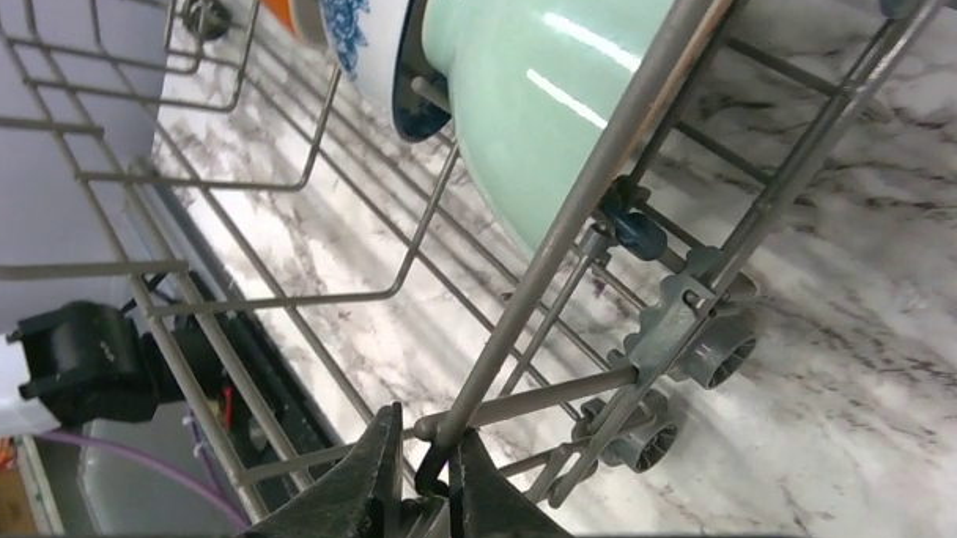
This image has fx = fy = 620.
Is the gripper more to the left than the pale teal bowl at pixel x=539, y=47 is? yep
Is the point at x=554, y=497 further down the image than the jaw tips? yep
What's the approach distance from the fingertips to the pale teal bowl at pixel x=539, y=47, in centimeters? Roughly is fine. 5 cm
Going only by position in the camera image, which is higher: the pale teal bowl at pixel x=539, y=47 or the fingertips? the pale teal bowl at pixel x=539, y=47
